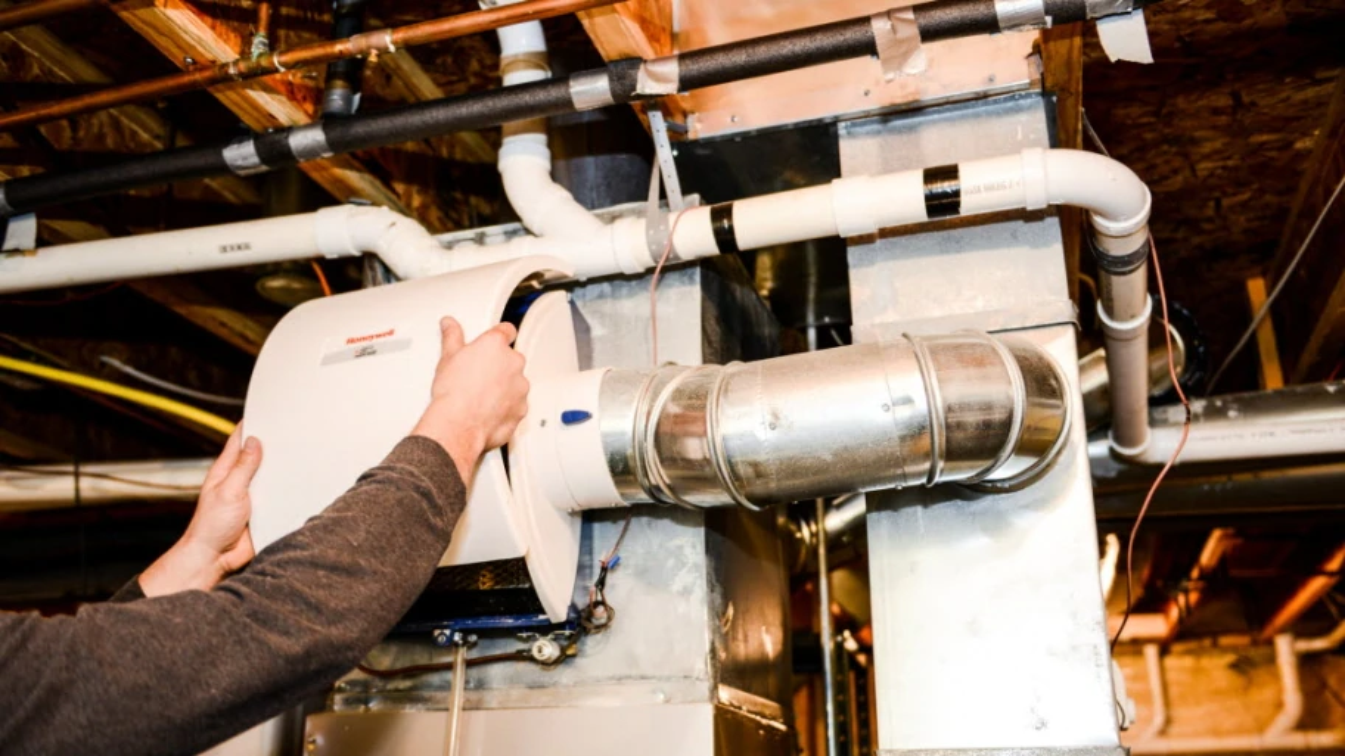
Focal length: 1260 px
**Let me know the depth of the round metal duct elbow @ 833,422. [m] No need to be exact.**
About 1.2 m.

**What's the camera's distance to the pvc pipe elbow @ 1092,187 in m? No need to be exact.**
About 1.3 m.

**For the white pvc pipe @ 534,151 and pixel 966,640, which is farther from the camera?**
The white pvc pipe @ 534,151.

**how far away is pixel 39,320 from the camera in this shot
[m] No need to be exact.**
About 2.0 m.

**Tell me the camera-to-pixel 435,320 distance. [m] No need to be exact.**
About 1.3 m.

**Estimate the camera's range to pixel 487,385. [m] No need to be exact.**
About 1.2 m.

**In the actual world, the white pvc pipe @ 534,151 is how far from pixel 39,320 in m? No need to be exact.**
About 1.0 m.

